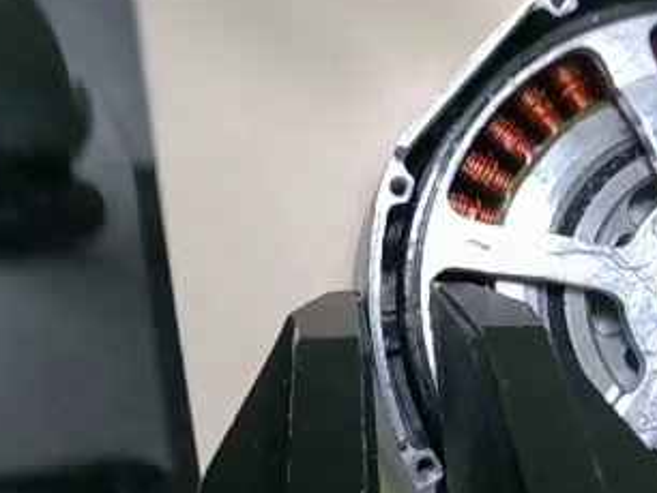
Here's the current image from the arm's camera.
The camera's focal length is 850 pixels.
Q1. What distance is the surface at (527,316) from the camera at? Report lengths in centimetres. No need to be exact.
A1. 10

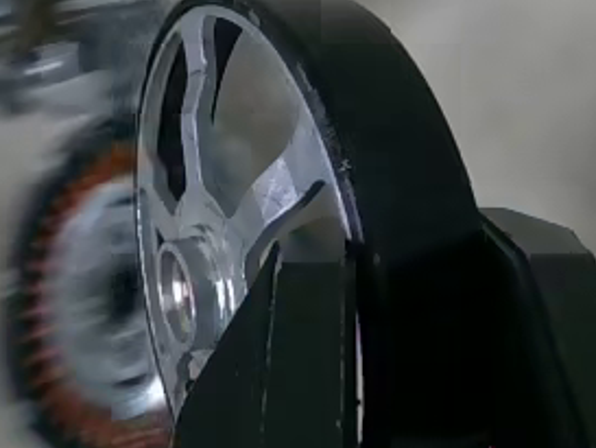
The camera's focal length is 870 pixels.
Q2. What distance is the surface at (339,409) from the camera at? Report lengths in centimetres. No need to be exact.
A2. 7

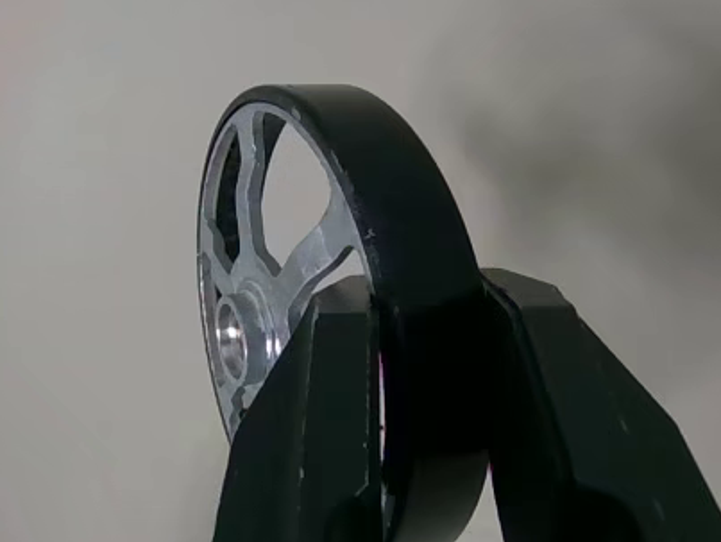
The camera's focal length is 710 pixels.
Q3. What distance is the surface at (609,247) from the camera at? Report lengths in centimetres. No need to be exact.
A3. 16

